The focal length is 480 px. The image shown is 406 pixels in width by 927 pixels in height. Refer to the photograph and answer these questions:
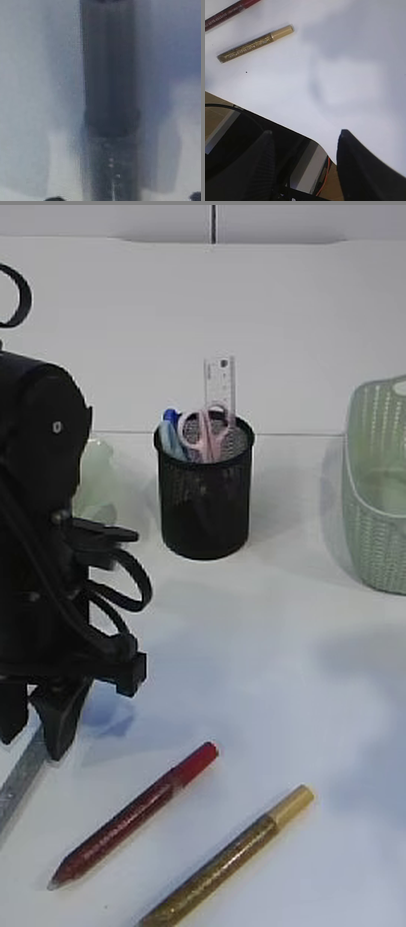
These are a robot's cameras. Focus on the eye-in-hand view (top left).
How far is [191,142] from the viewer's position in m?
0.132

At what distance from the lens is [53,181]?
0.458 feet

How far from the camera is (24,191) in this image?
0.465ft

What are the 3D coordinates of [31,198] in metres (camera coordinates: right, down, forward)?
(-0.020, 0.029, 0.143)

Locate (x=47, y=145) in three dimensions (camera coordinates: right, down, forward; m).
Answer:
(-0.015, 0.012, 0.133)

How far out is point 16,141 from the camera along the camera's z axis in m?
0.133

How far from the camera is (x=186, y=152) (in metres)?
0.134

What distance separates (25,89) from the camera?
12.4 cm

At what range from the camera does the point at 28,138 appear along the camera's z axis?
132mm

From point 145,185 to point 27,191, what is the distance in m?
0.035

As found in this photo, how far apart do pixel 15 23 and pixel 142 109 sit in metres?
0.039

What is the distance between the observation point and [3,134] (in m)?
0.132

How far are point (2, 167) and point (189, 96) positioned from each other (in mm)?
56

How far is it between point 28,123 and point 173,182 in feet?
0.148

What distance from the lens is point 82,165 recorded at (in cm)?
13.6

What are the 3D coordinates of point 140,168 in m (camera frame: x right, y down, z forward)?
(0.011, 0.019, 0.132)
